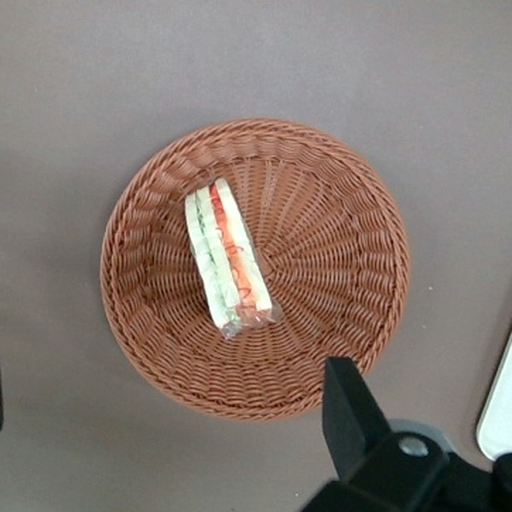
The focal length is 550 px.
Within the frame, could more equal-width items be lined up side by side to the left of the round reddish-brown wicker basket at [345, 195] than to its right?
yes
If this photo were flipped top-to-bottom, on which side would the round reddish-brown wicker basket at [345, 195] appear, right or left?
right
